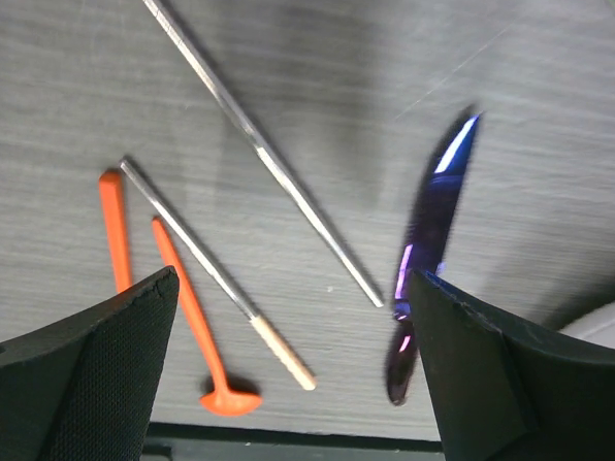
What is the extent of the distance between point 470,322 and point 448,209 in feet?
0.262

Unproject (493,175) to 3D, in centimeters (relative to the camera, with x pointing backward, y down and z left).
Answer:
(-16.1, -2.2, -7.4)

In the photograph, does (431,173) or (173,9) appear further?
(431,173)

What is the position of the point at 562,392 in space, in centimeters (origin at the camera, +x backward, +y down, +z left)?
(-6.4, 2.6, -4.1)

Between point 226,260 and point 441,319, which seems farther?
point 226,260

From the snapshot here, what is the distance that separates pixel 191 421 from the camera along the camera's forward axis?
305 millimetres

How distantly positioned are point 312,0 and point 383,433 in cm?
31.9

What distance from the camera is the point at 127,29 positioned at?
0.122 metres

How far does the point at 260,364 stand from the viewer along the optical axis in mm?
253

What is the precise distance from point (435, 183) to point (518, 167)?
0.108 ft

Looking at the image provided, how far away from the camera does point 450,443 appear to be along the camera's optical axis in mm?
112

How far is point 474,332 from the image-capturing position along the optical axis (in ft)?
0.313

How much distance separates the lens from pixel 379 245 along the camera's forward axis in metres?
0.186

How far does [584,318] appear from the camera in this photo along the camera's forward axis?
20.4 centimetres

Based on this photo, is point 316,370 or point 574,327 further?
point 316,370

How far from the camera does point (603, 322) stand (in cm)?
19.6

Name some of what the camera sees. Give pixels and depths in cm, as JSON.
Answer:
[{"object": "dark blue knife", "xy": [429, 247], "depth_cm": 18.2}, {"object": "long silver chopstick", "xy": [254, 138], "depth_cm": 14.8}, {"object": "orange spoon", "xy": [192, 319], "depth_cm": 21.2}, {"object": "orange chopstick", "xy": [115, 231], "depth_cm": 17.2}]

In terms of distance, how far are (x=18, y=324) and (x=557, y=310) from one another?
29.7 centimetres
